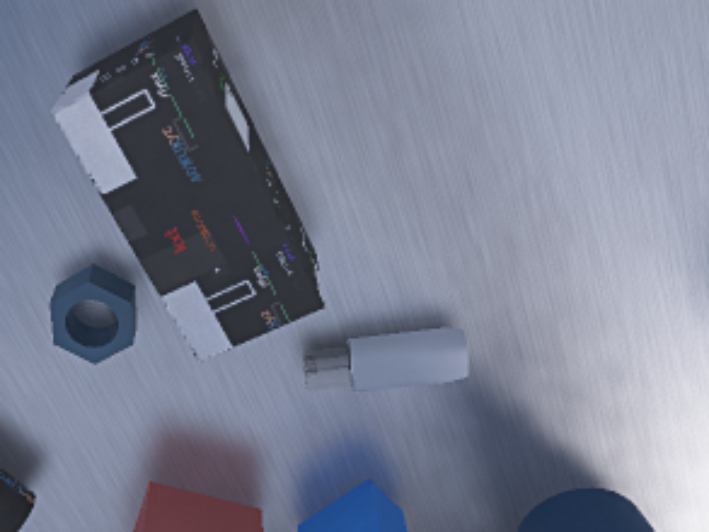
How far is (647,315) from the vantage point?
1.064 ft

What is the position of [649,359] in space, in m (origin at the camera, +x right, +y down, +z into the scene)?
(0.096, 0.032, 0.331)

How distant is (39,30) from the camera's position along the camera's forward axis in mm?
264

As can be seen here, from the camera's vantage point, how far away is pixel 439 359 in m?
0.307

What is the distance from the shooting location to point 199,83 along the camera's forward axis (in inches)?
9.26

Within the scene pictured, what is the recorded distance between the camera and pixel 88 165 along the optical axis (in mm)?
240

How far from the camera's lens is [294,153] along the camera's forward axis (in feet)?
0.944

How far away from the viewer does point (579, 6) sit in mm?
281

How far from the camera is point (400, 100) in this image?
28.5 centimetres
